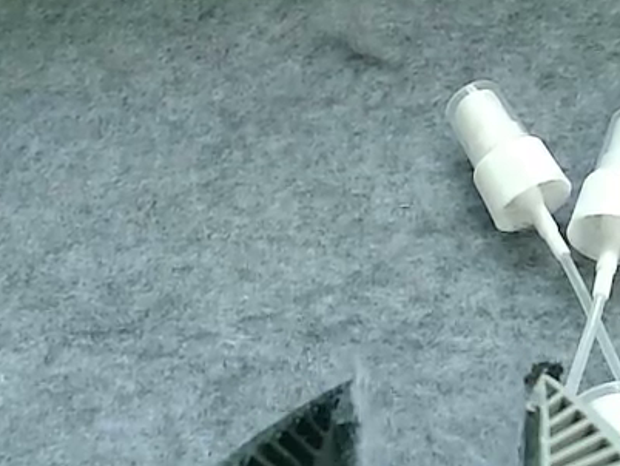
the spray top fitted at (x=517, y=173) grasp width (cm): 2
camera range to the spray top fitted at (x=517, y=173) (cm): 19
